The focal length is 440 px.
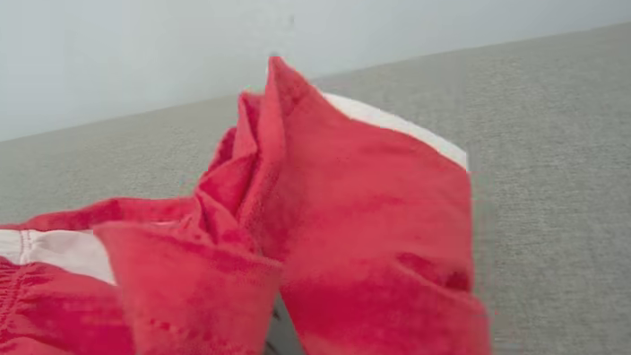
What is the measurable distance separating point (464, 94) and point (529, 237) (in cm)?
12.4

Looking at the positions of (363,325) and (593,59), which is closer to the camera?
(363,325)

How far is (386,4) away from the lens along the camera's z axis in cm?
49.7

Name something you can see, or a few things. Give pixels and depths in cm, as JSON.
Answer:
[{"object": "red cloth", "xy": [362, 243], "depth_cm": 14.7}]

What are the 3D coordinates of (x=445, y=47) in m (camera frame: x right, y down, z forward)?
(0.132, -0.134, 0.514)

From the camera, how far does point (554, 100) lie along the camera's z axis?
0.884 ft

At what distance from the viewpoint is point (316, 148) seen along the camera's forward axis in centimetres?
17.7

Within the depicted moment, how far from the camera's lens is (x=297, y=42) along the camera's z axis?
53.0cm

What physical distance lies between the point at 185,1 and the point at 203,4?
0.82 inches

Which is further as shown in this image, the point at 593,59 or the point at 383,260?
the point at 593,59

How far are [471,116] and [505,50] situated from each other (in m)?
0.091

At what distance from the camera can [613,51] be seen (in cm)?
30.3

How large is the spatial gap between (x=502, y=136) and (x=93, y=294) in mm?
215

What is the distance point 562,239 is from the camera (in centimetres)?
19.0

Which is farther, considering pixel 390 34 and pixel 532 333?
pixel 390 34

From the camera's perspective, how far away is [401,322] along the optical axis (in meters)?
0.130

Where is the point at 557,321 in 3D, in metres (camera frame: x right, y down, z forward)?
(0.084, 0.051, 0.163)

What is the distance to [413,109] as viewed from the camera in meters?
0.292
